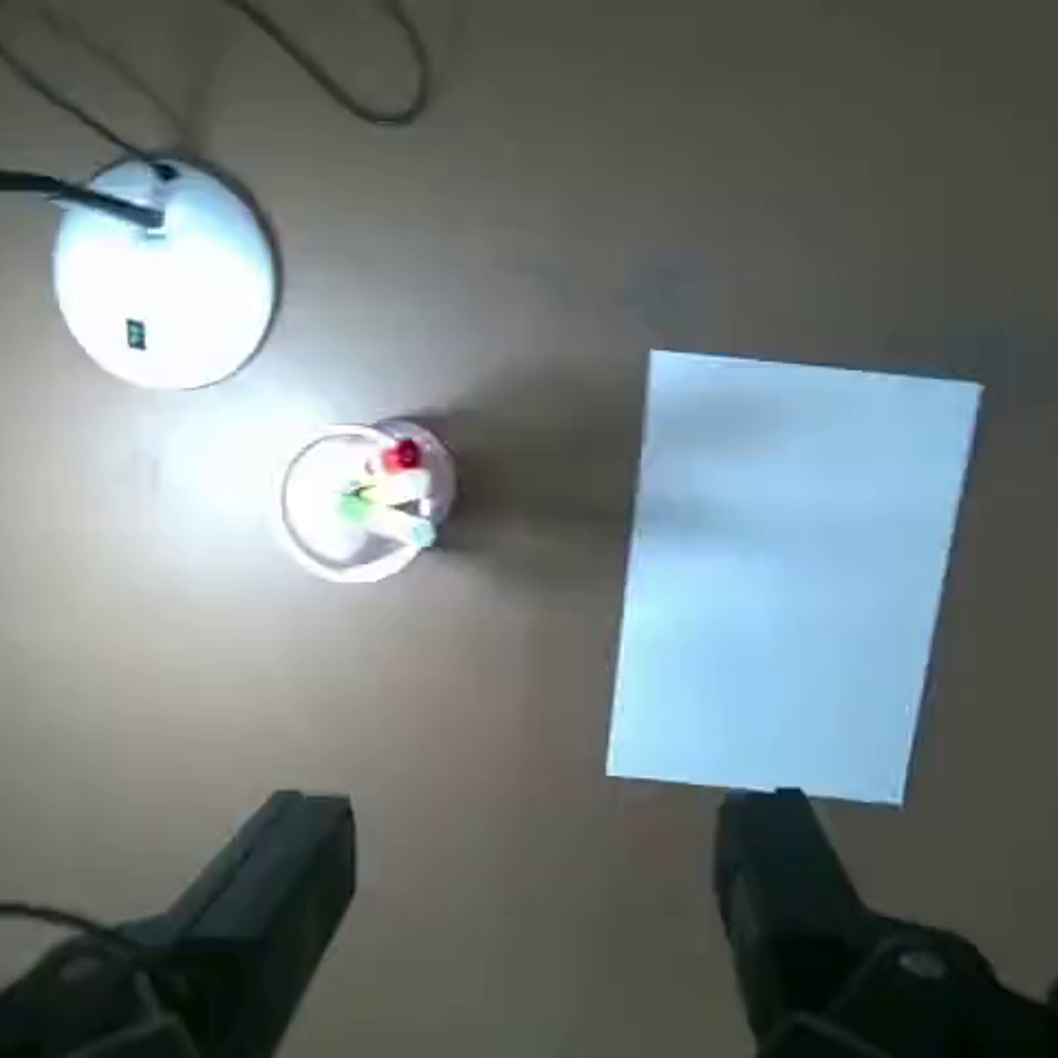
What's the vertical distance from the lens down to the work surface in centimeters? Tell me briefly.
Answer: It's 55.8 cm up.
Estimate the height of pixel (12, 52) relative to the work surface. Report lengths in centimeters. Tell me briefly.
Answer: Its height is 0.0 cm.
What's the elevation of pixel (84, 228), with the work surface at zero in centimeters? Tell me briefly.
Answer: It's 1.7 cm up.
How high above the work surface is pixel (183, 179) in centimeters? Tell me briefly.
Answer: It's 1.5 cm up.
